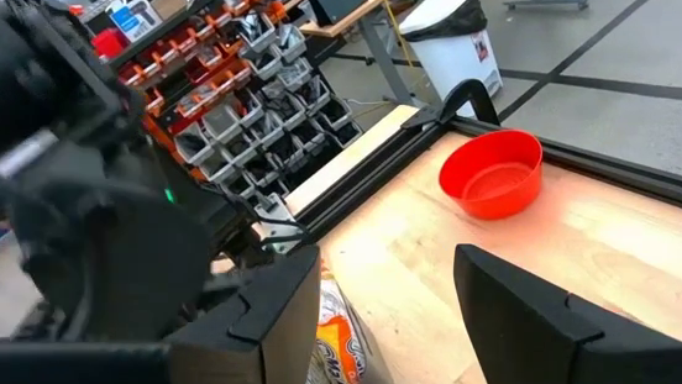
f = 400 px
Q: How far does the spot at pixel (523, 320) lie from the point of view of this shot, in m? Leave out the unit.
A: 0.072
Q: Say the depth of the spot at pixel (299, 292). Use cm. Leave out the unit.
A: 7.9
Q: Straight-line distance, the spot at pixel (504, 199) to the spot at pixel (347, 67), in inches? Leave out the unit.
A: 147.8
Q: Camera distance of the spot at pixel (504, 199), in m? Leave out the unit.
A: 0.423
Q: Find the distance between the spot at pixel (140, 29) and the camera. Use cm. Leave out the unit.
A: 189.6
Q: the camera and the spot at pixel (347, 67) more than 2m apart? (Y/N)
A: Y
